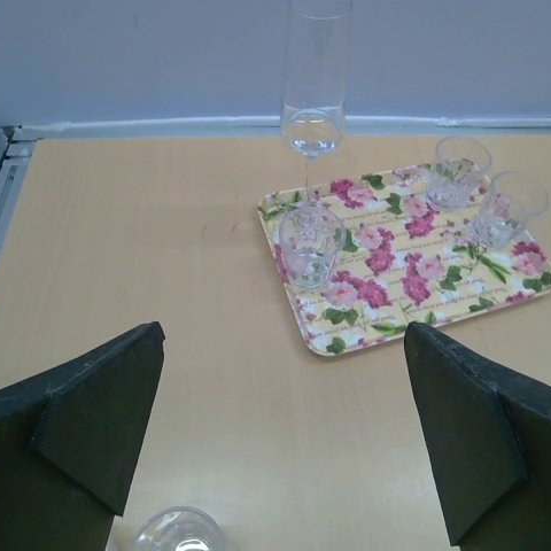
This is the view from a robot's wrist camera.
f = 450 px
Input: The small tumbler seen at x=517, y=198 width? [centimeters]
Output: 5.3 cm
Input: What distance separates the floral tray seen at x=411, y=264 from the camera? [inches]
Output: 19.7 in
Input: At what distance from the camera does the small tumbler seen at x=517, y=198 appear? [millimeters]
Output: 505 mm
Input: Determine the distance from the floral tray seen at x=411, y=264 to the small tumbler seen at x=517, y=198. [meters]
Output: 0.143 m
